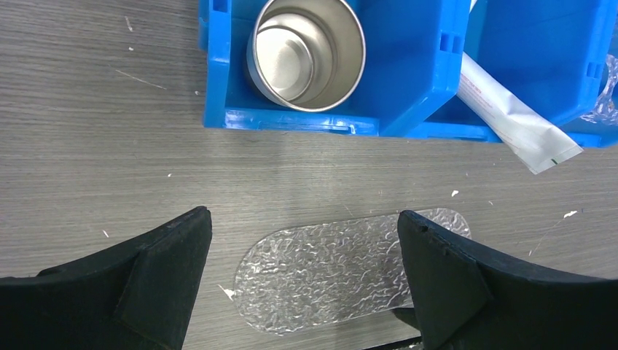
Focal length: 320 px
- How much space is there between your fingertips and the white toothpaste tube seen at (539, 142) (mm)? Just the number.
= 254
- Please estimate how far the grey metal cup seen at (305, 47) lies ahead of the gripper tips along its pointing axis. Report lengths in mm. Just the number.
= 175
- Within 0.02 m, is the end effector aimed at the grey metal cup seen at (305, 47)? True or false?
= true
